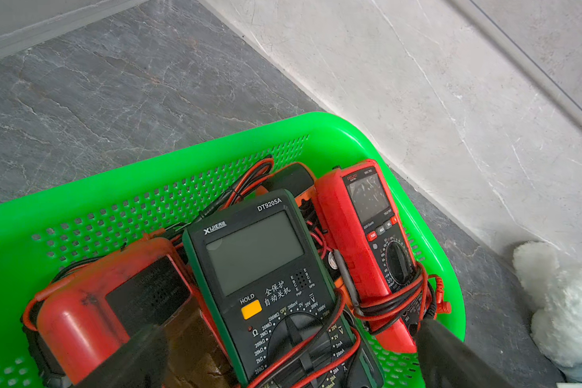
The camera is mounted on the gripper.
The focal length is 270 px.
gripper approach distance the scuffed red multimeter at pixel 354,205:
16 cm
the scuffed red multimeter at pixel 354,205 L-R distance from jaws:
Right by 6 cm
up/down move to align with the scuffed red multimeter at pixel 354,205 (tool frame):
Down by 4 cm
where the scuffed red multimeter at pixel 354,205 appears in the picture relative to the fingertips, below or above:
Above
